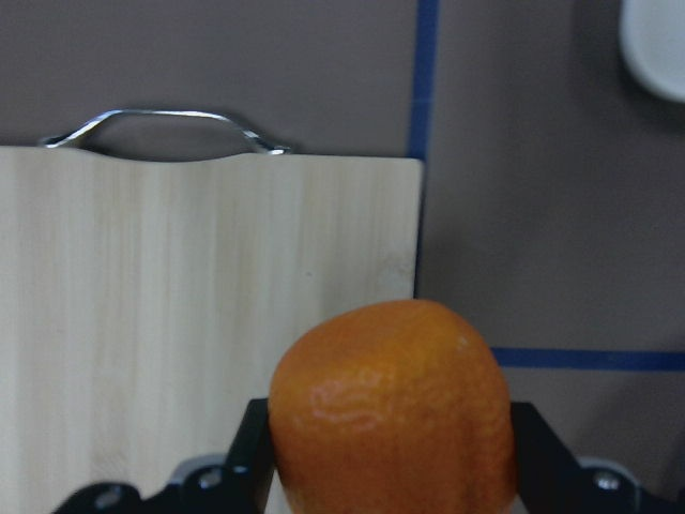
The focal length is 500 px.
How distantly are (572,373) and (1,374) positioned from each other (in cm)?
27.9

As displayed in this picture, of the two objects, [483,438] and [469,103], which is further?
[469,103]

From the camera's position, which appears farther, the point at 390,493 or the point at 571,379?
the point at 571,379

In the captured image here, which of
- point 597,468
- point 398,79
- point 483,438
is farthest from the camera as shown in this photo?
point 398,79

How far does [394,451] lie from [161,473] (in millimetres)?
170

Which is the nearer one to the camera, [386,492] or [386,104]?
[386,492]

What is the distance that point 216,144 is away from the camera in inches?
9.17

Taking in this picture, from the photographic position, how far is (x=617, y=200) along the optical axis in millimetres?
231

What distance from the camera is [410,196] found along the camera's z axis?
0.23 meters

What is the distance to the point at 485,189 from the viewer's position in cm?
23.3

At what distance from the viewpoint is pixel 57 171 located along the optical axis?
23.0 cm

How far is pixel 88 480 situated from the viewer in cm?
24.6

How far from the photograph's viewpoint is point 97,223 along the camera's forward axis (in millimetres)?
232

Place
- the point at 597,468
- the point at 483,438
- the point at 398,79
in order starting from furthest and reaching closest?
the point at 398,79 > the point at 483,438 > the point at 597,468

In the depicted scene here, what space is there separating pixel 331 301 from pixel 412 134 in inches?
3.40

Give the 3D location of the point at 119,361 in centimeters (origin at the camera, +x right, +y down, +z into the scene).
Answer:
(-10.9, 4.9, 23.9)

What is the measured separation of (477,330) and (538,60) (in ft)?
0.42

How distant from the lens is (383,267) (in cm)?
23.1

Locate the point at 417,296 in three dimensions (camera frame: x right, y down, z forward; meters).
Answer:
(0.035, 0.018, 0.239)

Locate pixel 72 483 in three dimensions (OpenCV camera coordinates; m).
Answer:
(-0.136, 0.112, 0.247)

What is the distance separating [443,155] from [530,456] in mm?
142

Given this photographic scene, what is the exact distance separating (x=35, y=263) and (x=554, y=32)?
0.861ft

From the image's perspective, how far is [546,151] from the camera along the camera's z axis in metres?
0.23
